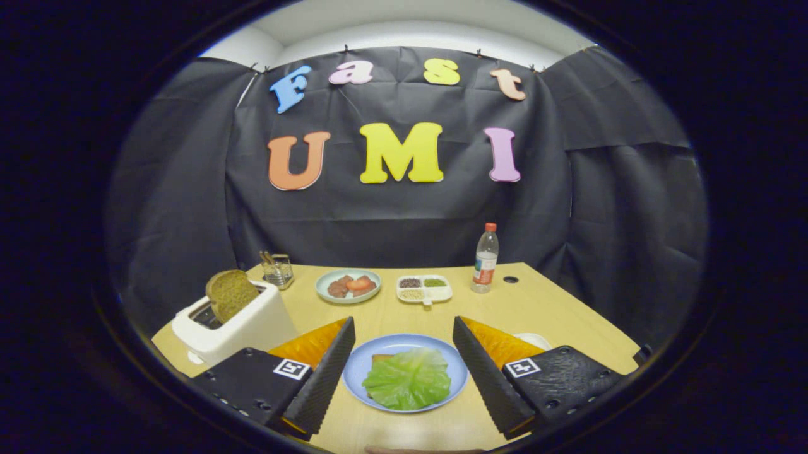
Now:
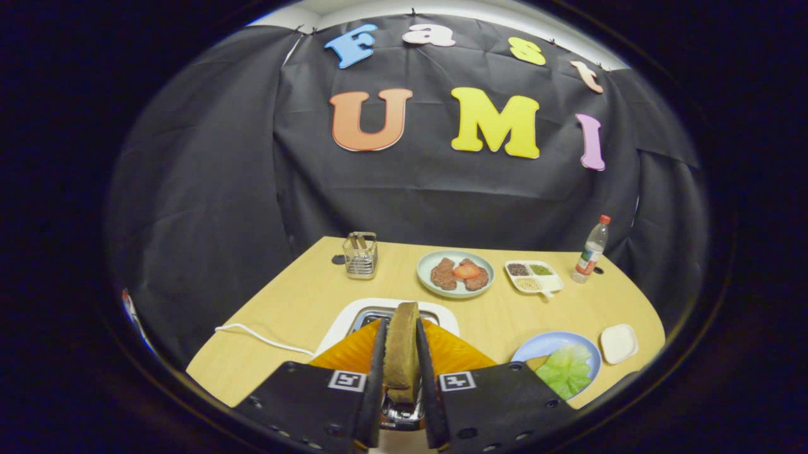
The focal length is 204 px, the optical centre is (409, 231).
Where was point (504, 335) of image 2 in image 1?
[370, 334]
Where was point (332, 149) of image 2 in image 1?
[268, 188]
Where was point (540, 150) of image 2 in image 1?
[444, 172]
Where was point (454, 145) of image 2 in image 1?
[363, 179]
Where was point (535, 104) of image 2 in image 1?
[438, 129]
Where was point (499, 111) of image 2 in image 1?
[401, 142]
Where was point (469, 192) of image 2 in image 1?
[375, 219]
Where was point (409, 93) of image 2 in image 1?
[327, 135]
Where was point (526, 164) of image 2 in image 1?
[430, 188]
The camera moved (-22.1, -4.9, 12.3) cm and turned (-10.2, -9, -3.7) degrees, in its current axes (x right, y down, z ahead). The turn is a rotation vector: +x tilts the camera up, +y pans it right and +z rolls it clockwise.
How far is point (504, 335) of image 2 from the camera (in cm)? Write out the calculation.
In image 1: (370, 334)
Lens distortion: too large to triangulate
Estimated depth ≈ 31.5 cm
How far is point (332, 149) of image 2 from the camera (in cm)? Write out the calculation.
In image 1: (268, 188)
Lens distortion: too large to triangulate
Estimated depth ≈ 67.5 cm
